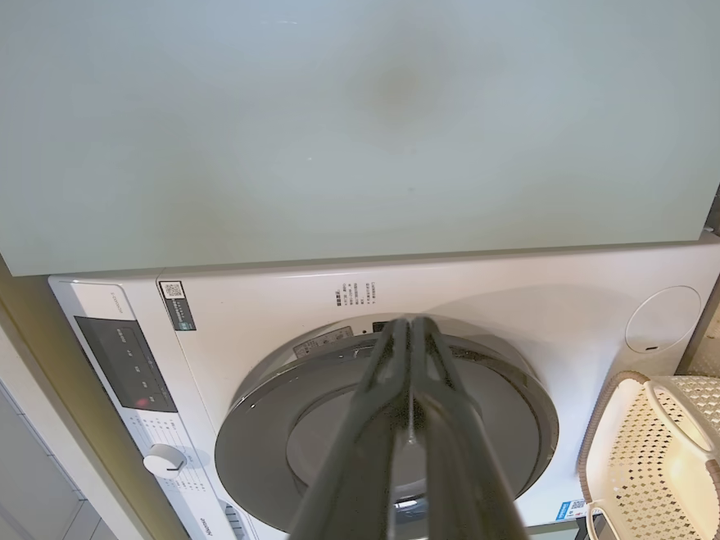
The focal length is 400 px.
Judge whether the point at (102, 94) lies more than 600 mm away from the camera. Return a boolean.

False

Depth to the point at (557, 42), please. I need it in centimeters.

Maybe 34.2 cm.

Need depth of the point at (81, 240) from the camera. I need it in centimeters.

43.0 cm from the camera.

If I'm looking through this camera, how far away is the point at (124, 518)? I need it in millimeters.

605 mm.

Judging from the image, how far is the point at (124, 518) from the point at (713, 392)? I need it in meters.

Just about 0.818 m.

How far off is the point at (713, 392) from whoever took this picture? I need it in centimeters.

It's roughly 43.2 cm from the lens.

